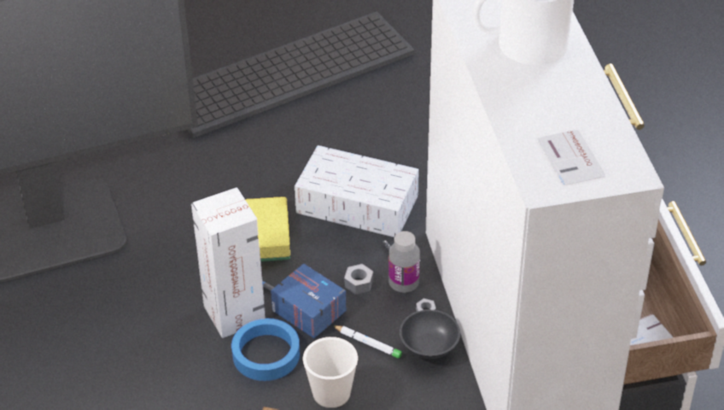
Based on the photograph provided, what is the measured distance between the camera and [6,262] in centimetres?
228.6

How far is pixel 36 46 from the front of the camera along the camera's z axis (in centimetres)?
210.3

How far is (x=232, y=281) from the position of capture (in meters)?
2.12

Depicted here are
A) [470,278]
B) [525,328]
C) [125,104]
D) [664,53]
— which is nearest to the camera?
[525,328]

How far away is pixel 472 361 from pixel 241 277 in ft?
1.15

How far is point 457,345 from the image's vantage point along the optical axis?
2.17m

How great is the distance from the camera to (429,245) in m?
2.32

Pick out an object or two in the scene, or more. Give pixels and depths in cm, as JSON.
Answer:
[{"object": "keyboard", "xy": [294, 71], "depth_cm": 259.9}, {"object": "cup", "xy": [330, 370], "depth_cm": 211.7}]

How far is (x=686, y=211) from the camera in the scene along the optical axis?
2.37 m

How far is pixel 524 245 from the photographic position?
1.75 m

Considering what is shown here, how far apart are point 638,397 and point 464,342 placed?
0.914 feet

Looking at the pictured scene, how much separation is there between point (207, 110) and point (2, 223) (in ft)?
1.32

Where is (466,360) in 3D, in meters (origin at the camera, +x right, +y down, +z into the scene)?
(0.150, 0.223, 2.154)

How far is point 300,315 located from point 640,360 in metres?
0.50

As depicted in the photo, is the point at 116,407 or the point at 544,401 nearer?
the point at 544,401

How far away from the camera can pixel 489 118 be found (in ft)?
5.97

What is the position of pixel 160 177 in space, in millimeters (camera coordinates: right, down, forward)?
(-327, -45, 2434)
